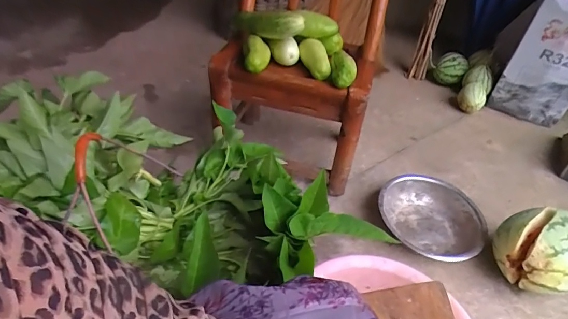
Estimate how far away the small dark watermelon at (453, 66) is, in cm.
170.0
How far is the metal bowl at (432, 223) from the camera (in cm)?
99.4
